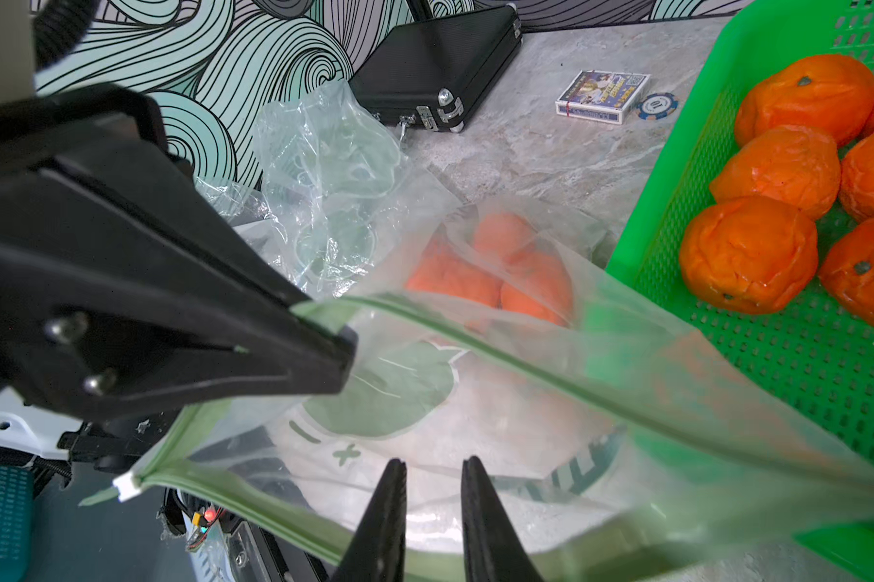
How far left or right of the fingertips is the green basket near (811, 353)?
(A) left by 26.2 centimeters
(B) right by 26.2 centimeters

(B)

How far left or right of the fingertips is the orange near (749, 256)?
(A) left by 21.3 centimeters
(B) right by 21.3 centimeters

(B)

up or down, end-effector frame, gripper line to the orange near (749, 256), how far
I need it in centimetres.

up by 0.8 centimeters

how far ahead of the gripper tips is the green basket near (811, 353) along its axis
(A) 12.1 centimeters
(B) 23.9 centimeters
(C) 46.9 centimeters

(A)

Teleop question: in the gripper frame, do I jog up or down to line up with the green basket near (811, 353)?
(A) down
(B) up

(A)

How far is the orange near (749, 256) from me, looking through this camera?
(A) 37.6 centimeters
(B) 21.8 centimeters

(B)

